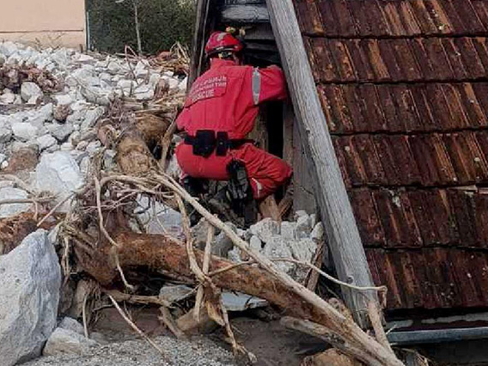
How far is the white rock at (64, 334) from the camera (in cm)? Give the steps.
Endpoints: (45, 343), (92, 343)
Physical span ≈ 27.8 cm
Apparent span = 92 - 45 = 47 px
Focal length ≈ 850 px
Depth = focal length · physical span / apparent span = 850 · 27.8 / 47 = 502.8 cm
